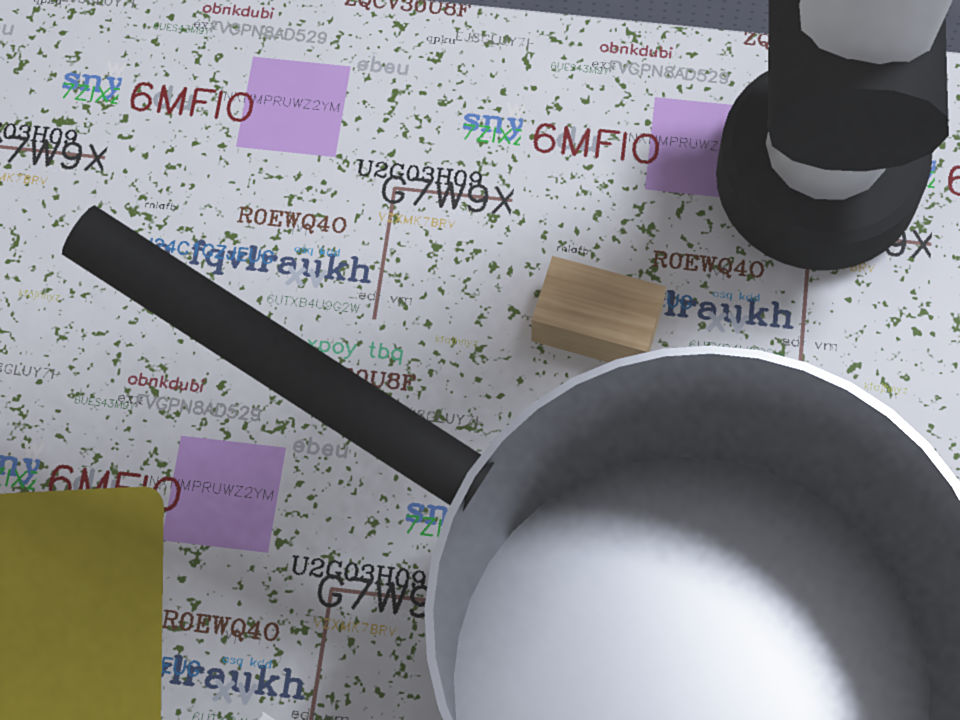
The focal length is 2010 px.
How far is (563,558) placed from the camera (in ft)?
2.68

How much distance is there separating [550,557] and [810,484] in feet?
0.36

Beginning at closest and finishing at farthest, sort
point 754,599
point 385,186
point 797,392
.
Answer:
point 797,392 → point 754,599 → point 385,186

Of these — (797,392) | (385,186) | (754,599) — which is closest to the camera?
(797,392)

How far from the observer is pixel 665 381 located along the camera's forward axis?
75.1 centimetres

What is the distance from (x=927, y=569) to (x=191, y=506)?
0.30 m

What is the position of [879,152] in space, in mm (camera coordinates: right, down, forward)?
(153, -79, 771)

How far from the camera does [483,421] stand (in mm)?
843

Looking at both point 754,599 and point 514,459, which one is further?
point 754,599

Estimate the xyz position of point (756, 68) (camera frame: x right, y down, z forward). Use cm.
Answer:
(12.3, -13.0, 89.9)

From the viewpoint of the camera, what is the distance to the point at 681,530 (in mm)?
820

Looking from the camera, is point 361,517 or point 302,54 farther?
point 302,54

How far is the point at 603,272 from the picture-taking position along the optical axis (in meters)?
0.84

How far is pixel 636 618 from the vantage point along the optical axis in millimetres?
807

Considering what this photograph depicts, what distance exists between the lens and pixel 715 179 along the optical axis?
880 millimetres

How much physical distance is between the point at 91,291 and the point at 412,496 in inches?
6.61

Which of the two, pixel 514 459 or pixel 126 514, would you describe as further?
pixel 126 514

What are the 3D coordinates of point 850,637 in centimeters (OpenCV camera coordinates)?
(14.8, 11.1, 80.2)

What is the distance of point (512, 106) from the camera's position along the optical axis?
0.90 metres

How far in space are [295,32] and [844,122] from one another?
27.9 cm

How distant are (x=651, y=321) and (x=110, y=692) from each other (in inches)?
10.46

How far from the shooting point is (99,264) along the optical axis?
0.72 metres

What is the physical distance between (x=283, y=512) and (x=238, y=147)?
0.558ft
